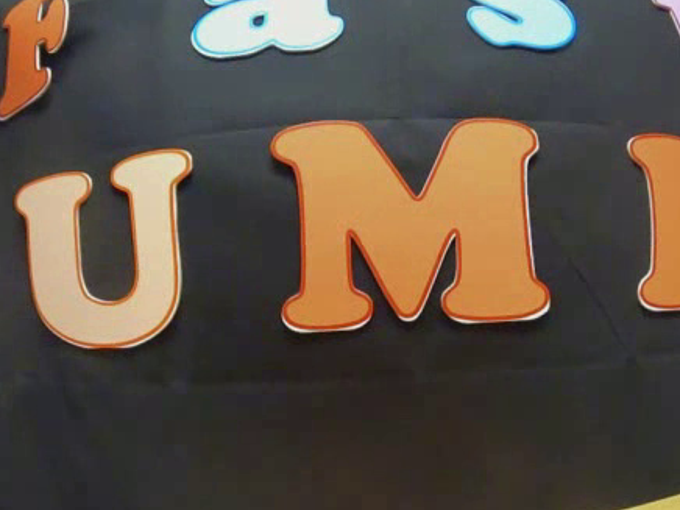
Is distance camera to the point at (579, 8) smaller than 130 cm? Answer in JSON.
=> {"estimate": true}
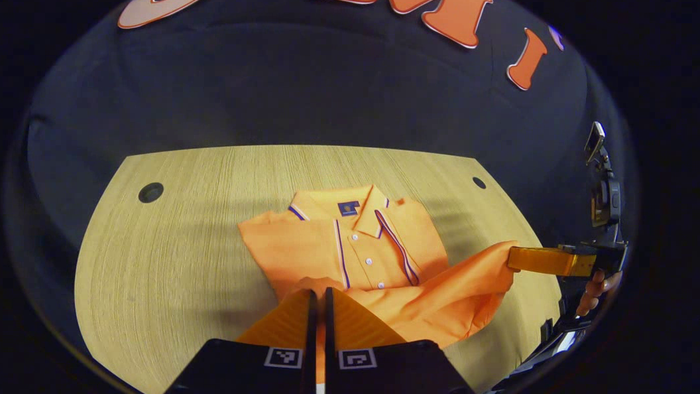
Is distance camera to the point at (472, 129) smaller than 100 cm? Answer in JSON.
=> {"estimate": true}
